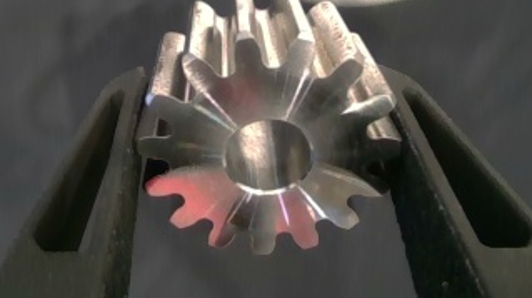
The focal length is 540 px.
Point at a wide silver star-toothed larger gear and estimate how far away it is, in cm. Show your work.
Location: (264, 120)
Endpoints: (151, 89), (394, 153)
Span in pixels = √((394 − 151)² + (153 − 89)²) = 251 px
Real span ≈ 4.6 cm
Depth = focal length × real span ÷ span in pixels = 540 × 4.6 ÷ 251 = 9.9 cm
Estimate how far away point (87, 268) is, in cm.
7.2
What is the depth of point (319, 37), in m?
0.104
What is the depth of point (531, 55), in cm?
18.5
